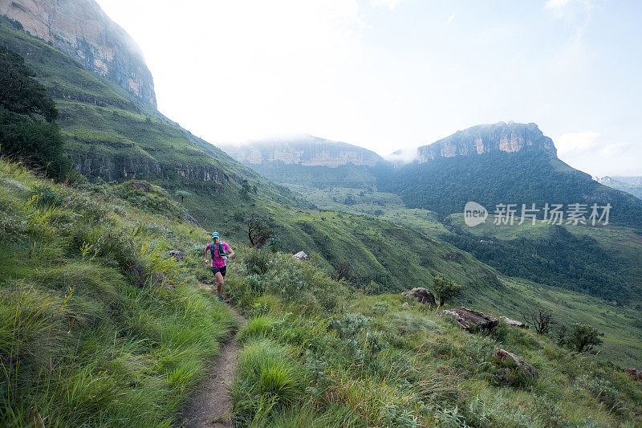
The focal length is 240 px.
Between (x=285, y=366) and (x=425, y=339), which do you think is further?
(x=425, y=339)

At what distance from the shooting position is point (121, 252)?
13.0 feet

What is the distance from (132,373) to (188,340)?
47.1 inches

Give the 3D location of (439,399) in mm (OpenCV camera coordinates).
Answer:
(1753, 2746, 3549)

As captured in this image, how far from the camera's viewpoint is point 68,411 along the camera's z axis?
1.81m

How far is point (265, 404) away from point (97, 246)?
3590mm

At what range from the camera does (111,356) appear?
2.48 m

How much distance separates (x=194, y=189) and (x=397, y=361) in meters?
85.0

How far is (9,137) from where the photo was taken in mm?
17516

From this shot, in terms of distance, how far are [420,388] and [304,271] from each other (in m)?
8.93

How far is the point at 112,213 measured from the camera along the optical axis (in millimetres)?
6840

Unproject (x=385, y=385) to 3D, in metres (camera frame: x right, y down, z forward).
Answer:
(0.85, 2.26, 3.15)

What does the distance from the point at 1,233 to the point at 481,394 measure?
7999 millimetres

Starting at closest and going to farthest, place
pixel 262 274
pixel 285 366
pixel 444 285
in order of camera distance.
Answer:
pixel 285 366 → pixel 262 274 → pixel 444 285

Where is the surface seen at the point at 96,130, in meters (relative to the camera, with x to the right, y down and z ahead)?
(-66.47, -24.73, 71.00)

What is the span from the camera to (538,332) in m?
17.9

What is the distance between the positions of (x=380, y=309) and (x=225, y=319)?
314 inches

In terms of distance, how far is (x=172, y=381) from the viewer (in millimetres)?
2723

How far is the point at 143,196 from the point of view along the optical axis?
28.1 metres

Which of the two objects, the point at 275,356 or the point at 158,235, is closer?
the point at 275,356

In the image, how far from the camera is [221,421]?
8.62ft

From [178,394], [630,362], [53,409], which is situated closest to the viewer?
[53,409]
